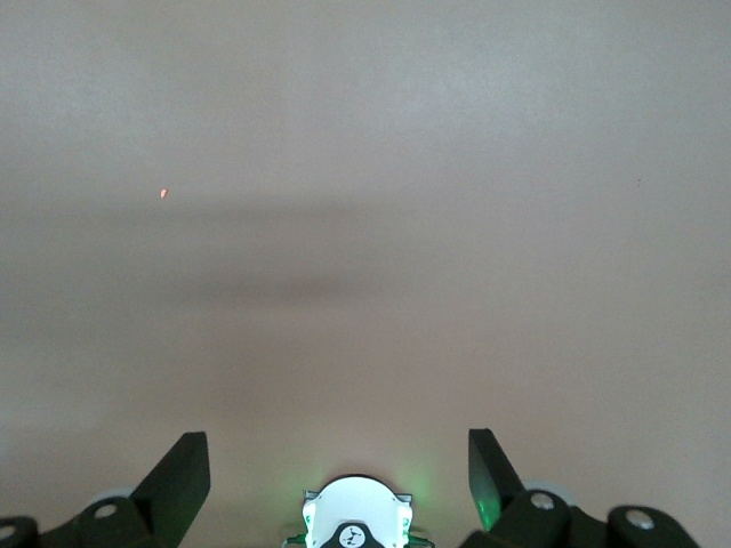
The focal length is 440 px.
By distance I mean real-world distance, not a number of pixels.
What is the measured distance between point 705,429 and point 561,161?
1.652 ft

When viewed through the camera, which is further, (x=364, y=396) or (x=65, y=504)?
(x=65, y=504)

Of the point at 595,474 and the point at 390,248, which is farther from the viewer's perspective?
the point at 595,474

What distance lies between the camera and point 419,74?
1.852 ft

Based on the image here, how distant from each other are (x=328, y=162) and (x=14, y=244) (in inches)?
19.44

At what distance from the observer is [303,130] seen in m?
0.591

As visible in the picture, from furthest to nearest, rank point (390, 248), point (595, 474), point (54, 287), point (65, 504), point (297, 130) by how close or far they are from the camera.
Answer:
point (65, 504), point (595, 474), point (54, 287), point (390, 248), point (297, 130)

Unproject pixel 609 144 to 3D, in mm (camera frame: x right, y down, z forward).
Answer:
(319, -174, 580)

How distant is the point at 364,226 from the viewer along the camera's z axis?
628 mm

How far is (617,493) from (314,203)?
703mm

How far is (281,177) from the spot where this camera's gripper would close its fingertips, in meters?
0.501

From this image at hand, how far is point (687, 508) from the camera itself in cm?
75.2

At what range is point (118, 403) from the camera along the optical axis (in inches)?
29.06

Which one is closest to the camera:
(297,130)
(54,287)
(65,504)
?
(297,130)

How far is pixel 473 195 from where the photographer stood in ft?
1.995

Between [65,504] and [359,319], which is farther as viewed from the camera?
[65,504]

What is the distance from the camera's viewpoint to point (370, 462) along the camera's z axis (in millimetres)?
752

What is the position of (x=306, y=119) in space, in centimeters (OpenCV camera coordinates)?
(-8.2, -20.8, 58.7)

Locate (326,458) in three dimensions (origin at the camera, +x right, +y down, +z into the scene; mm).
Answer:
(-72, 312, 753)

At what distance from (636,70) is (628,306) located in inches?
12.69

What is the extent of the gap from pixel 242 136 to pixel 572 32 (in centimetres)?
44.2

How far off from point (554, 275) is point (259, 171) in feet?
1.456

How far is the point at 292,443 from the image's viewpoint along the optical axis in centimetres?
74.6

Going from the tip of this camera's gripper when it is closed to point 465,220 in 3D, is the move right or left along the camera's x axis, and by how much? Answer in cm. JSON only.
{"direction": "right", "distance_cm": 14.7}

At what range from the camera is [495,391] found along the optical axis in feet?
2.293

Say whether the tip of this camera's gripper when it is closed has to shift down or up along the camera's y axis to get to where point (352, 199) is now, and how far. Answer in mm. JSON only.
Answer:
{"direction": "up", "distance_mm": 166}

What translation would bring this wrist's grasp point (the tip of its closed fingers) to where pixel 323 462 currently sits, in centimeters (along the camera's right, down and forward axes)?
(-6.6, 26.2, 59.2)
